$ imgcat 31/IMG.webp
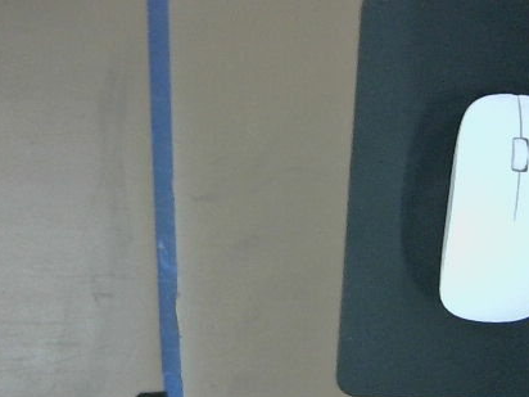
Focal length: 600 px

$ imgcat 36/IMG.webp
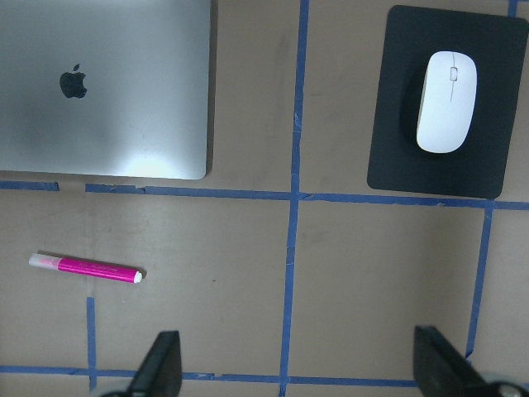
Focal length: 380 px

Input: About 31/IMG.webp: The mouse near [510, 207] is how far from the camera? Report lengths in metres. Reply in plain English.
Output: Maybe 0.268 m.
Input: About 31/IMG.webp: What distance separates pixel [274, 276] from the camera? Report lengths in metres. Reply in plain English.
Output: About 0.303 m from the camera.
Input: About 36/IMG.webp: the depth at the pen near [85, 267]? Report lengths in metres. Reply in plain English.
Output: That's 0.467 m.
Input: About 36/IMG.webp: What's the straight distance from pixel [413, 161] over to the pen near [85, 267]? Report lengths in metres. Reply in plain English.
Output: Approximately 0.415 m.
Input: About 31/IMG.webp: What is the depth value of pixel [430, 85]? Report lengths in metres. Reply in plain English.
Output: Maybe 0.280 m.
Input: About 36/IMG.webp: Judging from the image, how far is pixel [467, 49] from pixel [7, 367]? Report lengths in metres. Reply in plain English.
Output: Close to 0.690 m.
